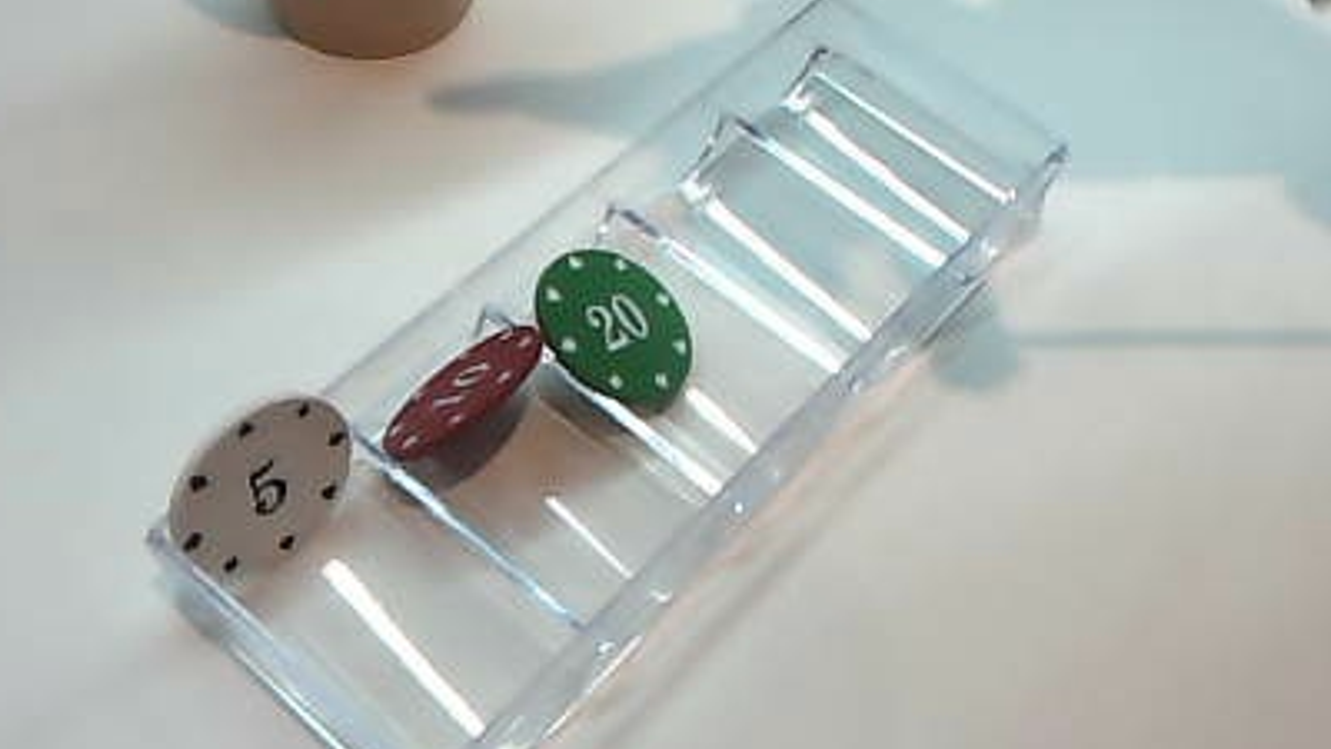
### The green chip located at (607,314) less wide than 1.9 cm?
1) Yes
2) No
2)

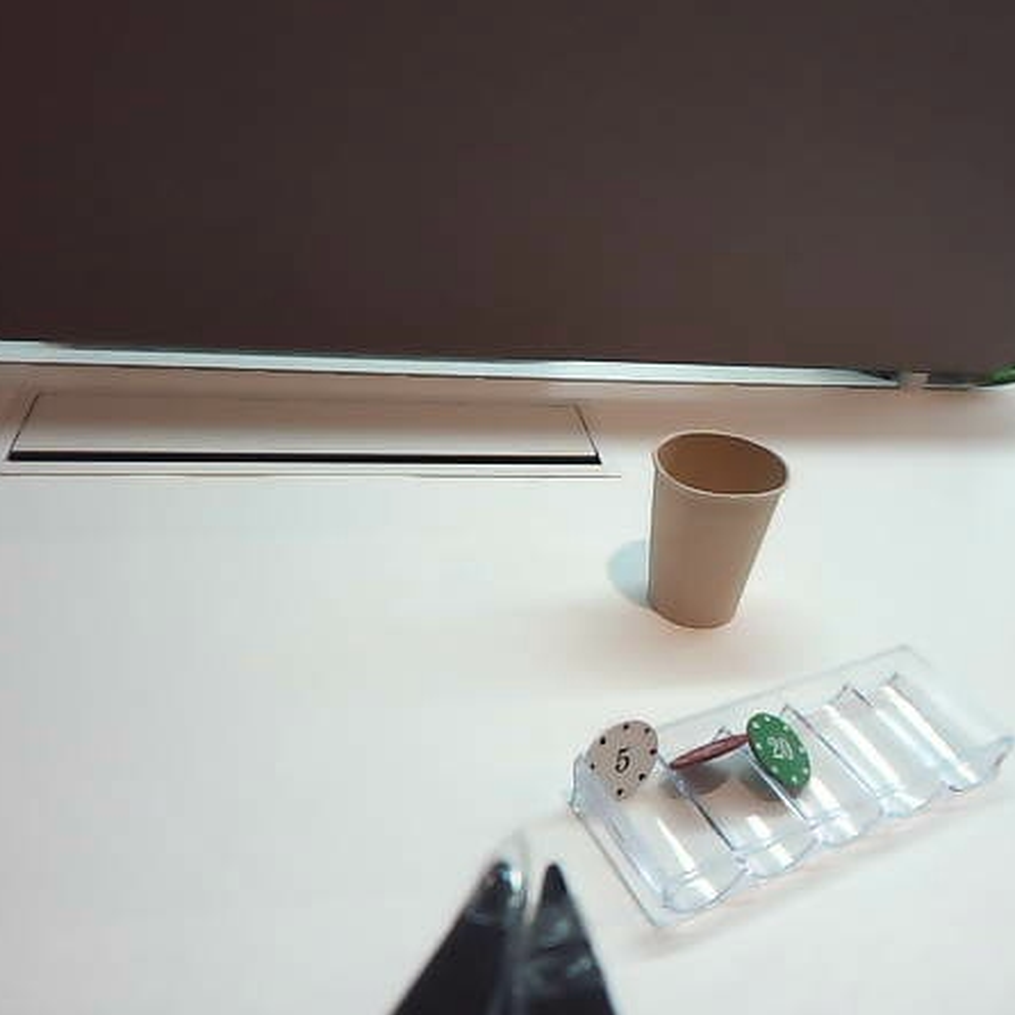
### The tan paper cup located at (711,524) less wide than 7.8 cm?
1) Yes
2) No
1)

